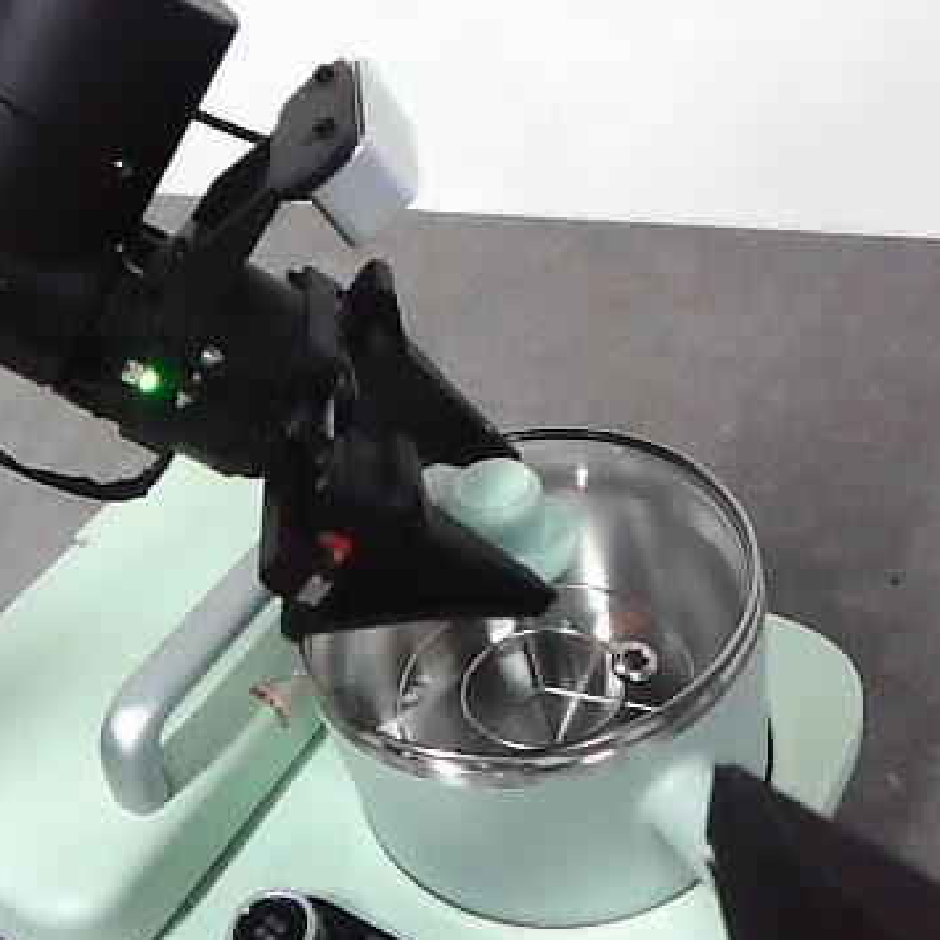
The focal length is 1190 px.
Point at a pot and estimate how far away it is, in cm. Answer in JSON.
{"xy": [530, 758], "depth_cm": 34.4}
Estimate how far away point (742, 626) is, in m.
0.351
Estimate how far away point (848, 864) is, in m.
0.098
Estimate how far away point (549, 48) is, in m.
0.797
